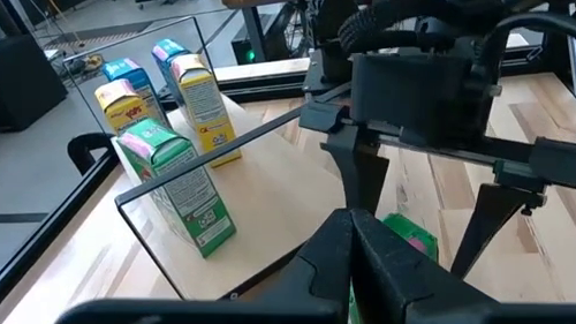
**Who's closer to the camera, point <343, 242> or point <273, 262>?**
point <343, 242>

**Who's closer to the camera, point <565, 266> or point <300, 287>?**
point <300, 287>

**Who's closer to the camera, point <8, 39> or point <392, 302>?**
point <392, 302>

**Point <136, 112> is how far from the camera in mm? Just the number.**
425

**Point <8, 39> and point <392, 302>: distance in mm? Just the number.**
3711

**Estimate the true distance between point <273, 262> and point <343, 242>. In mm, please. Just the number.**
286

